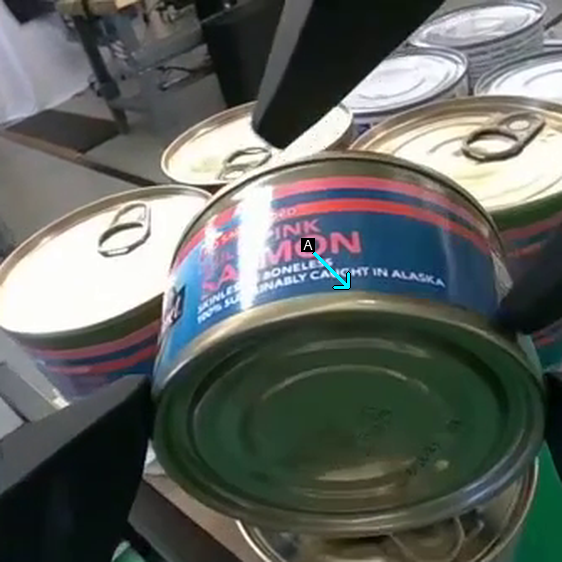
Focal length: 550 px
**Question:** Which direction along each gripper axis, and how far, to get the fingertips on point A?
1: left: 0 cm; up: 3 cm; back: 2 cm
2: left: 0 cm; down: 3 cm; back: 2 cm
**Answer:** 1

